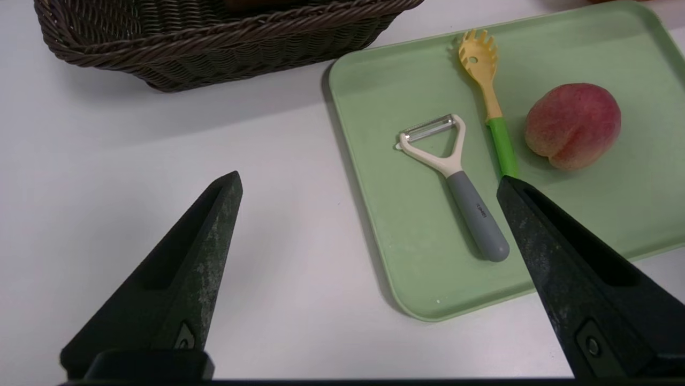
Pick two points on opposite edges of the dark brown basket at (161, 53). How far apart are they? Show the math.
True size ≈ 26.4 cm
Edge pixels: (47, 46), (367, 46)
Apparent size = 367 − 47 = 320 px
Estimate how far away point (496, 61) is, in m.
0.355
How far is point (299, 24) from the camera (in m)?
0.258
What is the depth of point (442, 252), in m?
0.305
